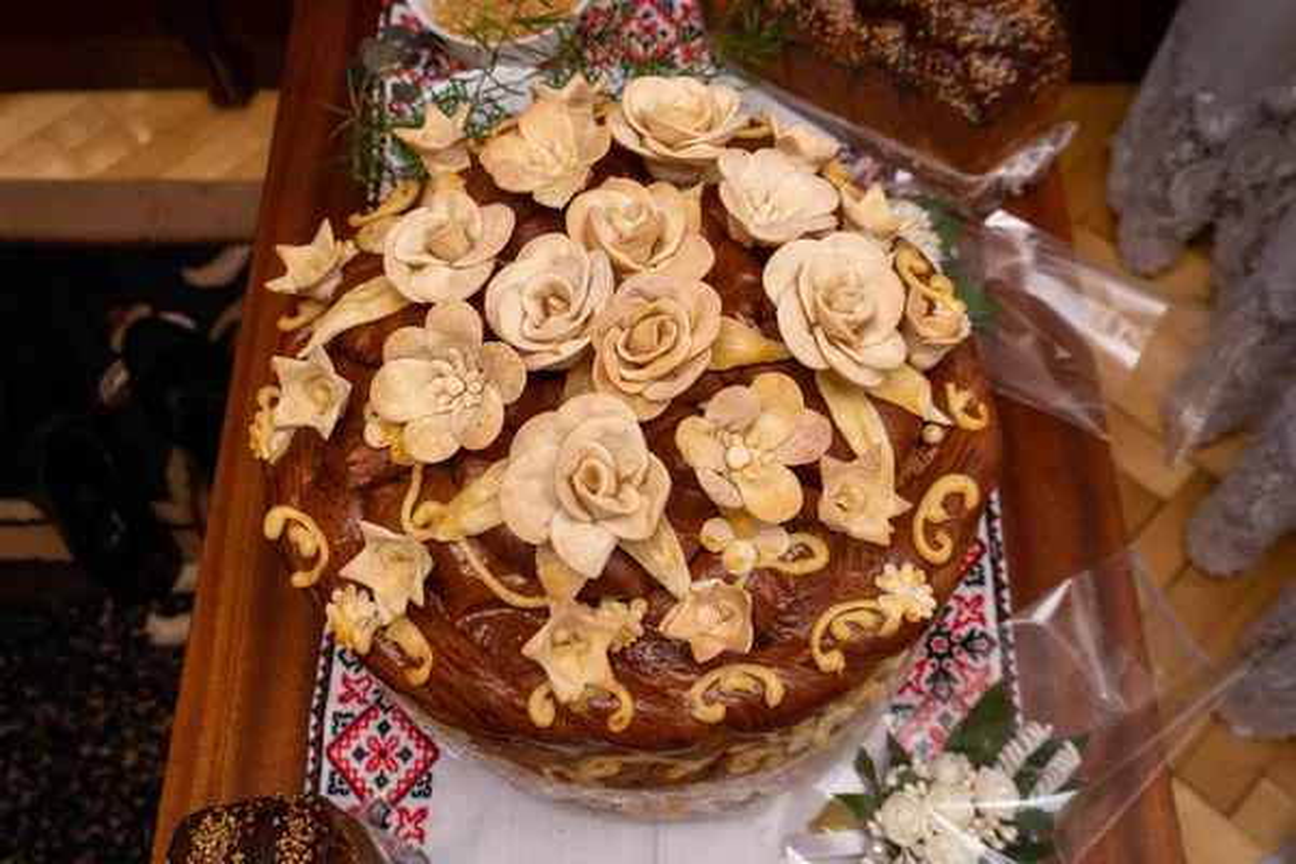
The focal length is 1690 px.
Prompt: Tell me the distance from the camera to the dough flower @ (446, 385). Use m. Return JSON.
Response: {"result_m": 0.795}

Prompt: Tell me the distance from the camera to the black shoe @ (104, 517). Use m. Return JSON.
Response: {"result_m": 1.324}

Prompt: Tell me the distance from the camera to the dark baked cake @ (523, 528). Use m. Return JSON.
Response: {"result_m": 0.758}

